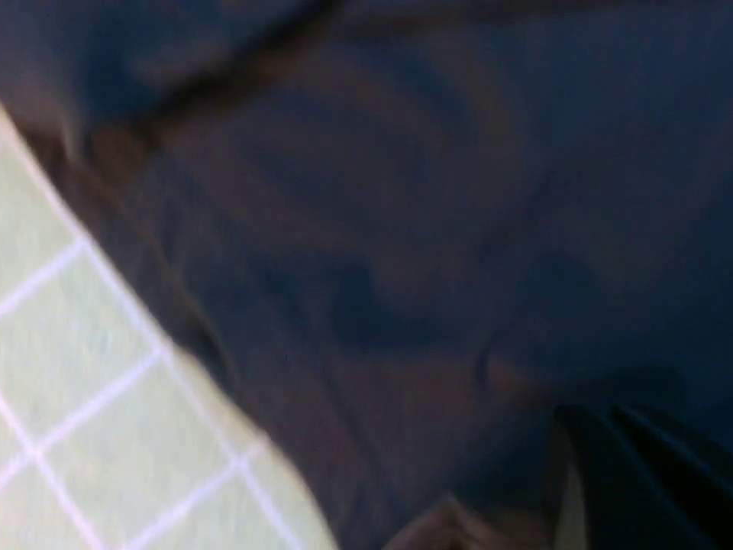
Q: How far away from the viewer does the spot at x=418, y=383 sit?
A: Looks like 202 millimetres.
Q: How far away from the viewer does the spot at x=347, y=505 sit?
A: Looks like 202 millimetres.
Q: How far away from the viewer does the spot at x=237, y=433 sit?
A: Looks like 204 millimetres.
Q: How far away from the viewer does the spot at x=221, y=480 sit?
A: Looks like 204 millimetres.
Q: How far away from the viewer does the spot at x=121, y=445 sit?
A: Looks like 204 millimetres.
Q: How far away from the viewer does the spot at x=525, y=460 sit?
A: Looks like 202 millimetres.
